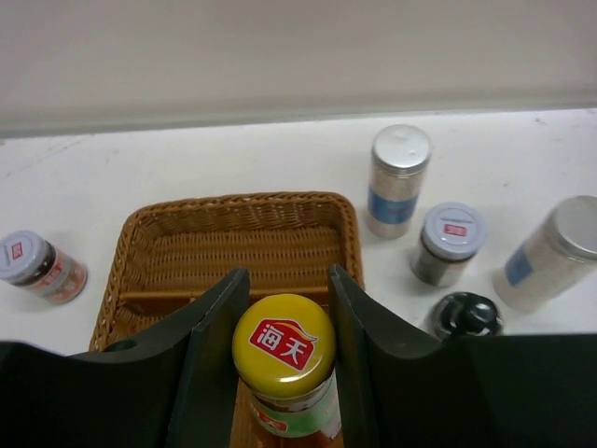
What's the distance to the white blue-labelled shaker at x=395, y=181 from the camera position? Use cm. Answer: 37.7
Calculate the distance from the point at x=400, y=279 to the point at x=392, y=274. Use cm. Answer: 1.2
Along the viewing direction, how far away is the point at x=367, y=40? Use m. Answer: 0.515
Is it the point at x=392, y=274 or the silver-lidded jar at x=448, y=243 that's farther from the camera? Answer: point at x=392, y=274
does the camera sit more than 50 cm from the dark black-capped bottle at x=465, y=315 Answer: nope
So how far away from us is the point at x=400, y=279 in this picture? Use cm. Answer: 45.2
